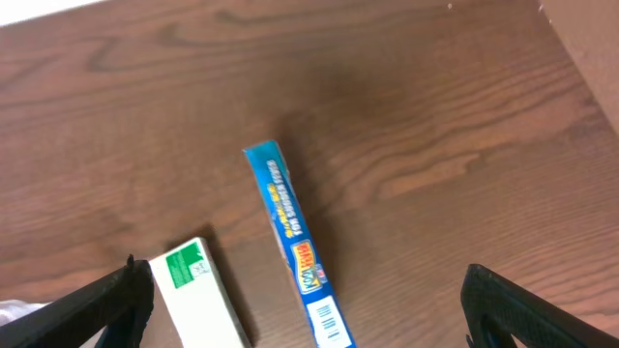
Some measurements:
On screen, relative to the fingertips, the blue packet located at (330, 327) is lower.
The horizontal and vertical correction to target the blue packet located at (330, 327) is 15 mm right and 110 mm down.
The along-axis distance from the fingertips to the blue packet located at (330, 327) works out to 76 mm.
